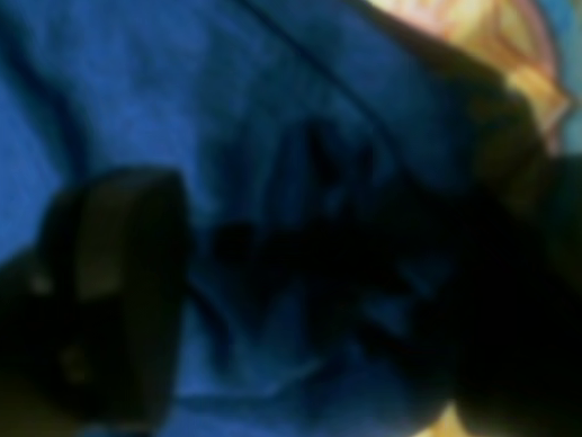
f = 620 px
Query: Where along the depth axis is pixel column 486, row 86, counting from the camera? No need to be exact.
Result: 11 centimeters.
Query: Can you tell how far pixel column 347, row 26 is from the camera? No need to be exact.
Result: 10 centimeters.
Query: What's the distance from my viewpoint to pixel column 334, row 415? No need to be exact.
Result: 11 centimeters.
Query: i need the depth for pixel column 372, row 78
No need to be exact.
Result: 10 centimeters.
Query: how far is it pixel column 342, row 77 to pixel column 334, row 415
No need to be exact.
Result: 6 centimeters.
